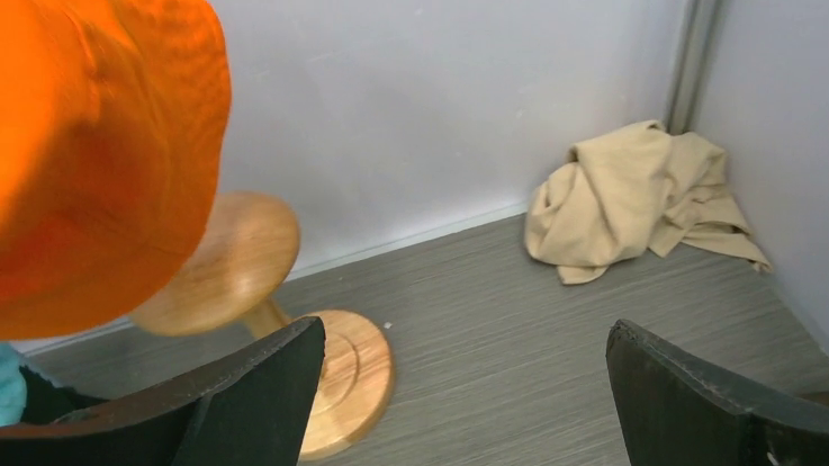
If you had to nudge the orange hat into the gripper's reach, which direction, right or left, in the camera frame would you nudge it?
right
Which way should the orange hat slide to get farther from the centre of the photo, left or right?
left
